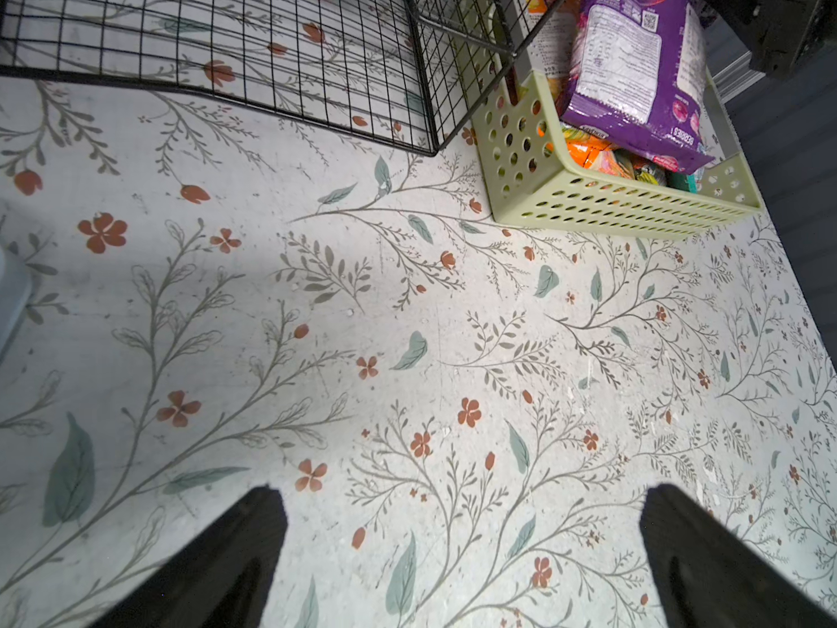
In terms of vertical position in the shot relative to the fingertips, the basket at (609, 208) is further up.
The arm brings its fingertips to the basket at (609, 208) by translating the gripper 118 mm to the right, 7 mm up and 227 mm forward.
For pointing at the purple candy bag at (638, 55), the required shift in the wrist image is up.
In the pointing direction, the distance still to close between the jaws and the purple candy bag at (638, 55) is 254 mm.
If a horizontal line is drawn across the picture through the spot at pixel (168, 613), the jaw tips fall above it.
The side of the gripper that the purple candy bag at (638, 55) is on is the right.
